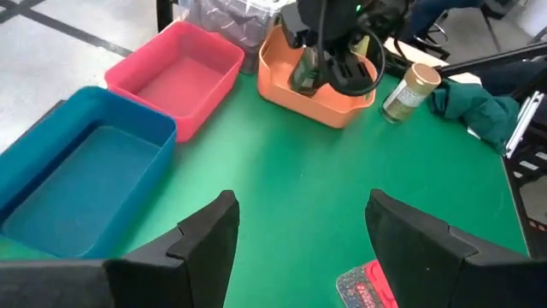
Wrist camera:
> Where along the depth axis is the spot at pixel (432, 79), counting from the camera?
Approximately 19.3 inches
> In the actual world, the spot at pixel (20, 236) is how far from the spot at pixel (400, 110)?
Approximately 23.6 inches
> how far apart the spot at pixel (151, 201) and the spot at pixel (432, 79)
Approximately 19.7 inches
> Depth ordering question: the spot at pixel (479, 202) in front of the spot at pixel (270, 265) relative to the camera? Return a boolean.
False
> Let me know how far beyond the spot at pixel (151, 201) the spot at pixel (400, 110) sits along the viewing direction.
Approximately 7.3 inches
> nearer the camera? the spot at pixel (20, 236) or the spot at pixel (144, 29)
The spot at pixel (20, 236)
